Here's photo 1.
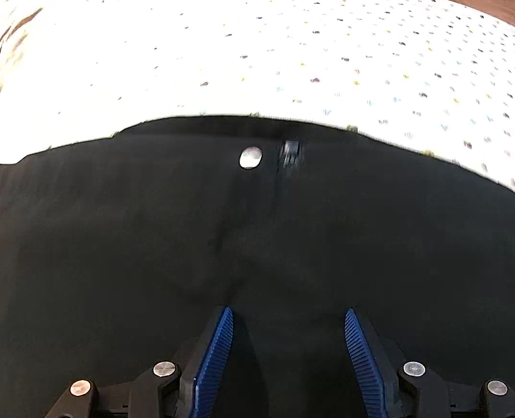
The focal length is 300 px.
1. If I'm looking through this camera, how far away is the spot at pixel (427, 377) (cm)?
6.9
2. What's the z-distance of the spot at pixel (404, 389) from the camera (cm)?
7.0
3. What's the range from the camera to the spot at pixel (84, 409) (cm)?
6.2
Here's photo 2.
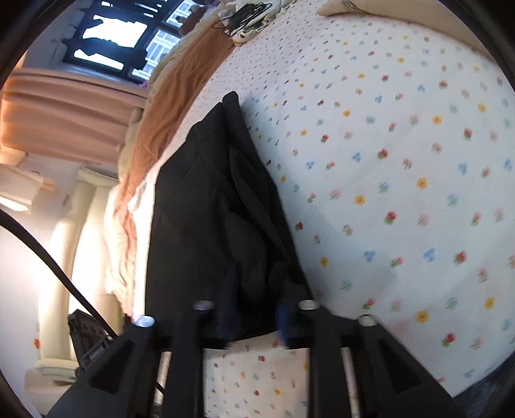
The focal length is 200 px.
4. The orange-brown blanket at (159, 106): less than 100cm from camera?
Yes.
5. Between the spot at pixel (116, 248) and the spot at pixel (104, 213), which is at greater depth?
spot at pixel (104, 213)
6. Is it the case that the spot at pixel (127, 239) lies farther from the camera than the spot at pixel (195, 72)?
Yes.
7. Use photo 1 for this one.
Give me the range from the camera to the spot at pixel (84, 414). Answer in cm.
6.0
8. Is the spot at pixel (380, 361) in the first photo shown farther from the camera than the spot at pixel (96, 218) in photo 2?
No.
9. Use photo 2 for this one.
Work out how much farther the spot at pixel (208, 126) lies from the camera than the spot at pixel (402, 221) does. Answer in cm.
14.3
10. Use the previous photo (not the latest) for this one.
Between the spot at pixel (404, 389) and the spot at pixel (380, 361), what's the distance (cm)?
1.4
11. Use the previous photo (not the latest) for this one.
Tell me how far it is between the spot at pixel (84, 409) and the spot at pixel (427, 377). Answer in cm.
10.1
